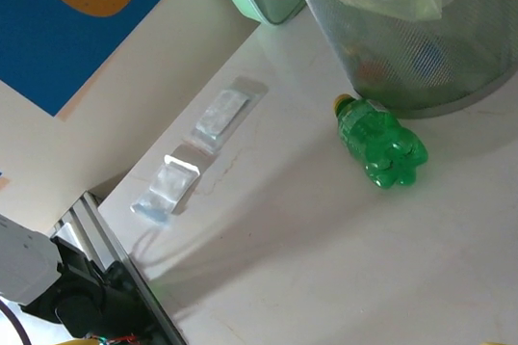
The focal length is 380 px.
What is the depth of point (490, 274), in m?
0.334
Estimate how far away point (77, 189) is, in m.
0.699
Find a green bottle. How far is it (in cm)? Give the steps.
Position in the image: (388, 149)
Endpoints: (357, 160), (394, 117)
Span in pixels = sqrt((394 - 357)^2 + (160 - 117)^2) = 57 px
Real span ≈ 5.7 cm
Depth = focal length * real span / span in pixels = 380 * 5.7 / 57 = 38.0 cm
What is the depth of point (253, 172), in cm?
52.7
